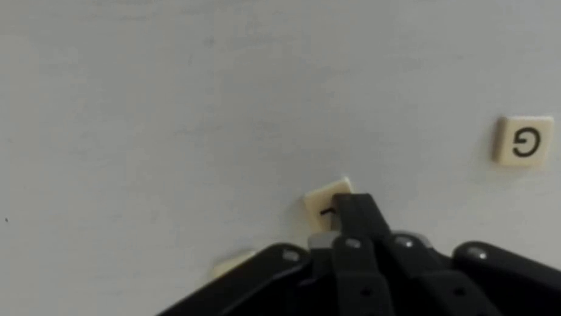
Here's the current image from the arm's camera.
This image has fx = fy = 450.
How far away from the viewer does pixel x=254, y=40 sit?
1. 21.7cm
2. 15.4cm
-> 2. 15.4cm
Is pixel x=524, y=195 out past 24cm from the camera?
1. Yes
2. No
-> 2. No
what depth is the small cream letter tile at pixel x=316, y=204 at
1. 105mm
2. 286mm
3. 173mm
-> 3. 173mm
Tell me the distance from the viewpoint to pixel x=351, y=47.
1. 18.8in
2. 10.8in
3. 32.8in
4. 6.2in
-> 4. 6.2in
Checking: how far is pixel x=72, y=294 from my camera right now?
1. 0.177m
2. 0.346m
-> 1. 0.177m
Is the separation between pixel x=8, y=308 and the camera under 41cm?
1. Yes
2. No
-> 1. Yes
